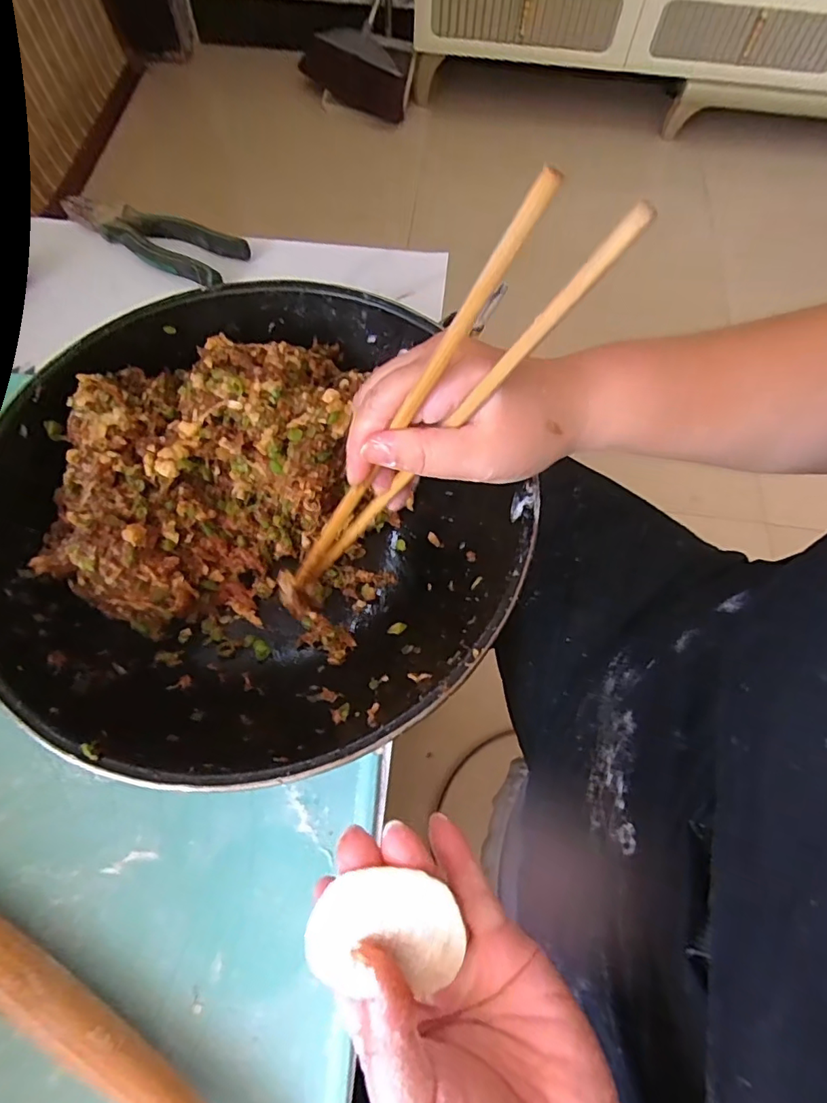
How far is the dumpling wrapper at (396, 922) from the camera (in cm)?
18.3
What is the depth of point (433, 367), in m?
0.242
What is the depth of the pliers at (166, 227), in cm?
49.3
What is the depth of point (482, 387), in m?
0.245
